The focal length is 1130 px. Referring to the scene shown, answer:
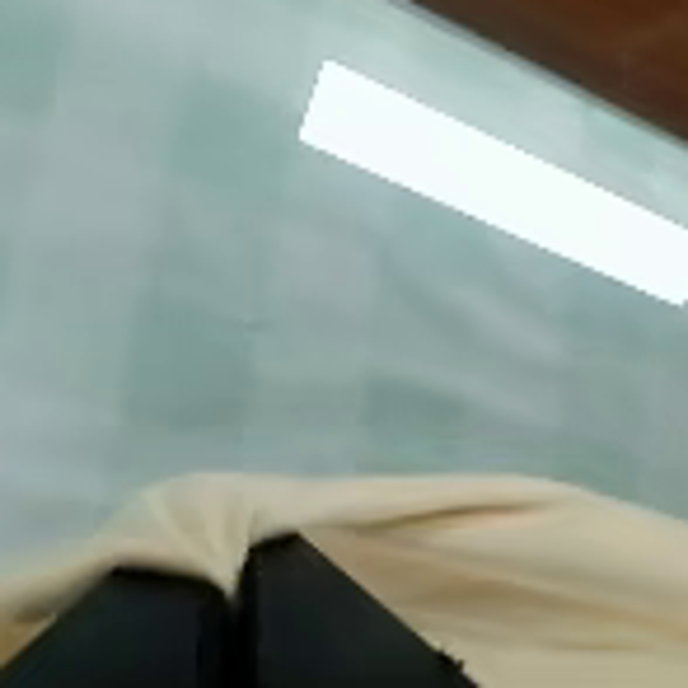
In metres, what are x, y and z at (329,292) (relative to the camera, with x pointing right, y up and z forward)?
(-0.004, 0.016, 0.352)

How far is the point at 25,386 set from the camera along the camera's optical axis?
0.292 metres

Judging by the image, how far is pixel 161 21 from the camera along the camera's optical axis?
1.125ft

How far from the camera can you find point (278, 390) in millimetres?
333

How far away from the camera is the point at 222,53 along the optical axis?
352 millimetres

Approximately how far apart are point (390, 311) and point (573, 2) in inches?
6.60

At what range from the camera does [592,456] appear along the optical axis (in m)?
0.393

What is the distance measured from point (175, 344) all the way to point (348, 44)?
0.129 meters

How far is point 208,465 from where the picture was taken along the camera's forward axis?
316 millimetres

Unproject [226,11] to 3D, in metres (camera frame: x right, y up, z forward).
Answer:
(-0.037, 0.105, 0.356)

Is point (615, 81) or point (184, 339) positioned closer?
point (184, 339)

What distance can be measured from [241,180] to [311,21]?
0.068 metres

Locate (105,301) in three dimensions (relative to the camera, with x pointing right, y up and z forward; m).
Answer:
(-0.067, 0.012, 0.311)

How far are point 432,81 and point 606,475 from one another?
0.149m

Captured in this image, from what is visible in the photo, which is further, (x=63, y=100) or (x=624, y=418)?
(x=624, y=418)

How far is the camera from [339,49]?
379 millimetres

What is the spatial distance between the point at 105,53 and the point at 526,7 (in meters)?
0.176

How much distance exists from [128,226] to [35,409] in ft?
0.203

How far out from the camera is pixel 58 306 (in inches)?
11.93

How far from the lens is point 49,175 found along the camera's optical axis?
0.311m

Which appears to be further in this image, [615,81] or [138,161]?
[615,81]
